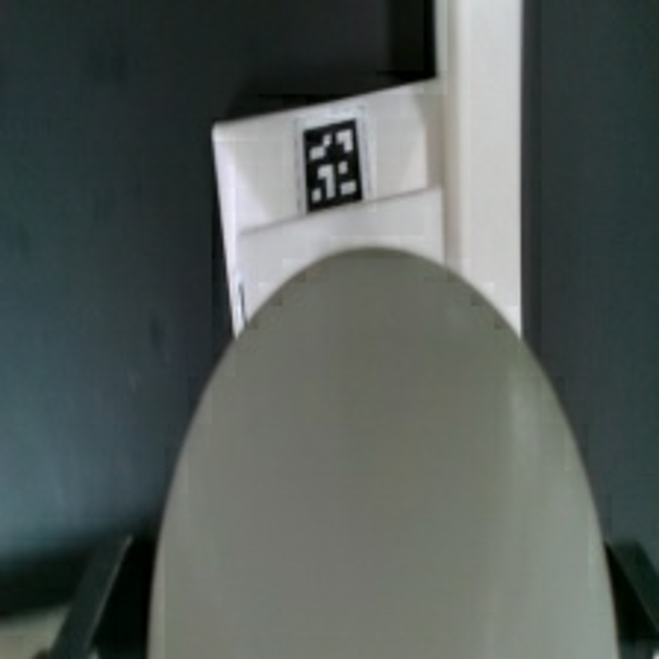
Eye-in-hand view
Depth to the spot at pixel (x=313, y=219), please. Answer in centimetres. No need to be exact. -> Somewhere near 13 centimetres.
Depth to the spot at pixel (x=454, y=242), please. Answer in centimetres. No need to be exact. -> Somewhere near 17 centimetres.
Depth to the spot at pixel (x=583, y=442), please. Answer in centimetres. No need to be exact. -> Somewhere near 20 centimetres.
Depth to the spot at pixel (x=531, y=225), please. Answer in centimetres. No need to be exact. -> Somewhere near 19 centimetres.
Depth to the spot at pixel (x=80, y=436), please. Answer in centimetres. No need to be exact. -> Somewhere near 20 centimetres.
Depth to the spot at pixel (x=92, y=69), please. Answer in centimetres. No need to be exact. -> Somewhere near 18 centimetres.
